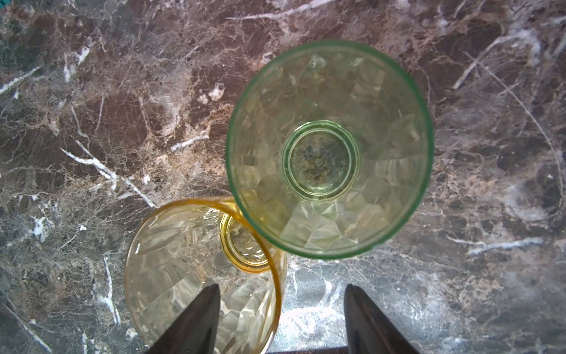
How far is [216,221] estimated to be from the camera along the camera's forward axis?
19.1cm

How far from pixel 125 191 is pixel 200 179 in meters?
0.088

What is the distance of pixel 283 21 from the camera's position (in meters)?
0.170

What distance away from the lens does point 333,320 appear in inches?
6.93

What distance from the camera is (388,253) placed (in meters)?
0.165

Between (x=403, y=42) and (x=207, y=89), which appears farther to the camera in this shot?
(x=207, y=89)

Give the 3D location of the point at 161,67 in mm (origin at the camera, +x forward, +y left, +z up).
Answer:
(194, 117, 106)

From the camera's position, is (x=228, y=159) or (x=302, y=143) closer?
(x=228, y=159)

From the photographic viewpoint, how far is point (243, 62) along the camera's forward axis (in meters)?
0.179

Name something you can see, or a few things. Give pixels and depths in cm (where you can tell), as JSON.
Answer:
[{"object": "worktop", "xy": [91, 122], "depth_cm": 21.3}, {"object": "green glass", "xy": [329, 150]}]

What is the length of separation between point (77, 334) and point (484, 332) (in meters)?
0.411

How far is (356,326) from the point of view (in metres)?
0.074

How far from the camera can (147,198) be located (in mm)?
205

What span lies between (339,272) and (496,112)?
0.164 metres

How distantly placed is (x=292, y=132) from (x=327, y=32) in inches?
3.17

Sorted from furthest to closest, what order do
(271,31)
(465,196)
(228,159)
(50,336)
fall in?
(50,336), (271,31), (465,196), (228,159)

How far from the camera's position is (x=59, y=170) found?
0.225m

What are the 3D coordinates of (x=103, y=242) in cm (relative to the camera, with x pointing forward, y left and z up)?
(21.9, 19.6, -6.1)
